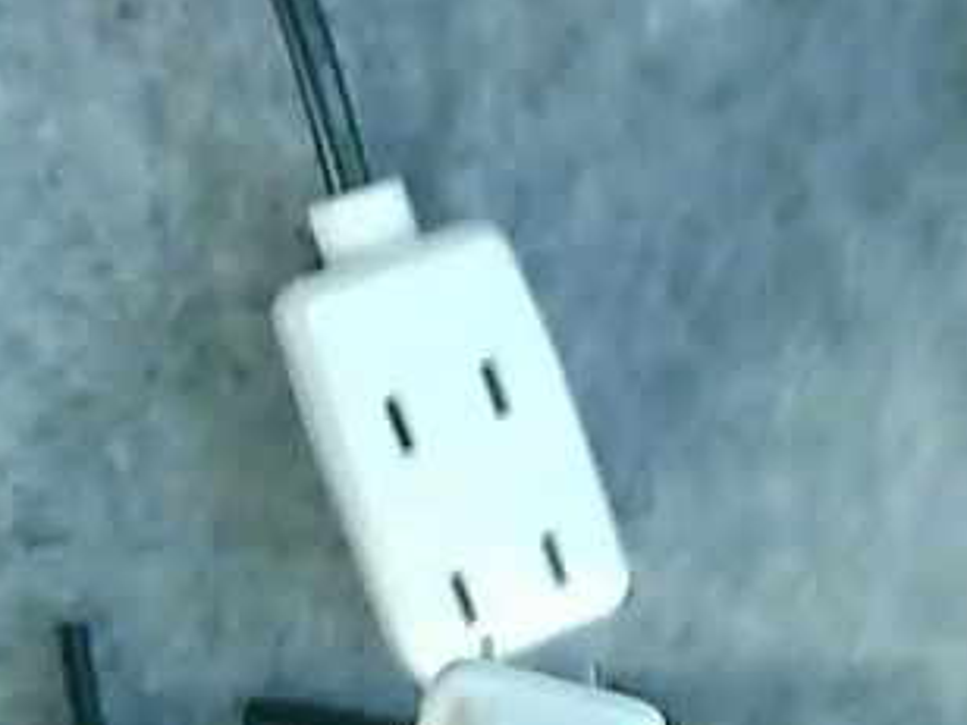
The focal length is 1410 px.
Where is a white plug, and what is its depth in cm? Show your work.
Pixel: (422, 365)
Edge pixels: (317, 462), (564, 378)
Size in the image = √((564 − 317)² + (462 − 378)²) = 261 px
Physical size ≈ 3.1 cm
Distance from the camera = focal length × physical size ÷ size in the image = 1410 × 3.1 ÷ 261 = 16.7 cm
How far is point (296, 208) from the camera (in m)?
0.18
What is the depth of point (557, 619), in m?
0.17
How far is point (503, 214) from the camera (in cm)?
18.4
